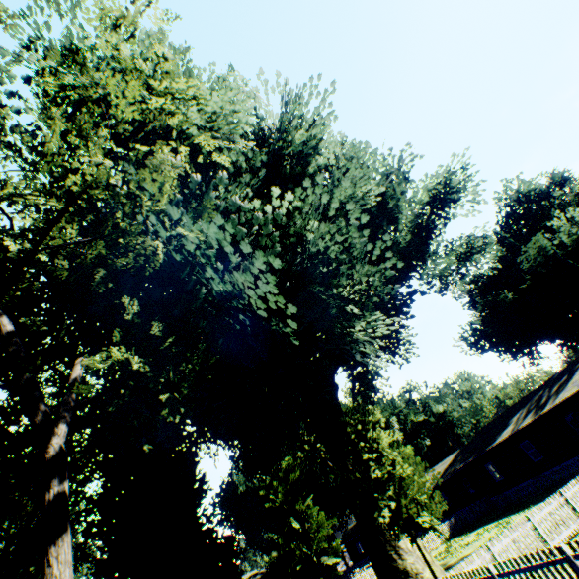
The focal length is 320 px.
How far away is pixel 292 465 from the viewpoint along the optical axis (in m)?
45.8

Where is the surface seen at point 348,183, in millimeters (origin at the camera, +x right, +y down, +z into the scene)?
(2918, -5281, 15808)

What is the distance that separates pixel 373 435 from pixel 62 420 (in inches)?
506

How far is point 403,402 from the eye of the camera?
5937 cm

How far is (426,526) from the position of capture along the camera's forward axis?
13197 millimetres

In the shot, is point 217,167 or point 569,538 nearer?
point 569,538

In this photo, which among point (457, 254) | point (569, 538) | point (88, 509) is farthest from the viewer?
point (457, 254)

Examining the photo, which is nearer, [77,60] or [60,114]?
[77,60]

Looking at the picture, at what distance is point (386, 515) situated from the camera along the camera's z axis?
1252cm

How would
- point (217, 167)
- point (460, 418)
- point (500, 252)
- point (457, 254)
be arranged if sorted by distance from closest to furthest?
point (217, 167), point (457, 254), point (500, 252), point (460, 418)

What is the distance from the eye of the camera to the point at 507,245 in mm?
42359

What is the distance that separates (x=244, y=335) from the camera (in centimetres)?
1352

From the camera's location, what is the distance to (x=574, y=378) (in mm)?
25422

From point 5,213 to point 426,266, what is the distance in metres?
29.7

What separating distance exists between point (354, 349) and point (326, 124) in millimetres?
14548

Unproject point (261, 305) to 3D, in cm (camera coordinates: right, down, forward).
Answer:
(-112, 64, 1249)

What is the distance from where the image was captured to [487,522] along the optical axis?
92.7ft

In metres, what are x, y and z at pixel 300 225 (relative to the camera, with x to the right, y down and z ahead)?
(0.59, -3.34, 16.59)

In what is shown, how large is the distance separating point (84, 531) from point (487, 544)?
1793 centimetres

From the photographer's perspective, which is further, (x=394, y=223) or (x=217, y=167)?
(x=394, y=223)

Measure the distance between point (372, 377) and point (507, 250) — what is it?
28490 mm

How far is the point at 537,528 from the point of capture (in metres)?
12.1

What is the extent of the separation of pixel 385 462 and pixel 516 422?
21491 millimetres
